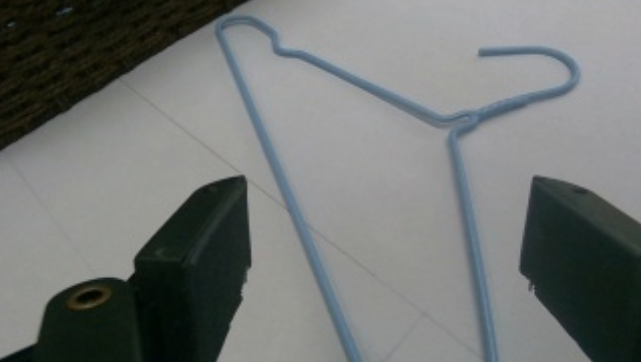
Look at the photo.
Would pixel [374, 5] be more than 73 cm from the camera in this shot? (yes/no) No.
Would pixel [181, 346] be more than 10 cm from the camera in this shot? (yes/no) No.
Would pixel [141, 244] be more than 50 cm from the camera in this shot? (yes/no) No.
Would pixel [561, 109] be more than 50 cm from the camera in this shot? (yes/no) No.
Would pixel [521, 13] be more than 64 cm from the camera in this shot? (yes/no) No.
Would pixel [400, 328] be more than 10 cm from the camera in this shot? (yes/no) Yes.
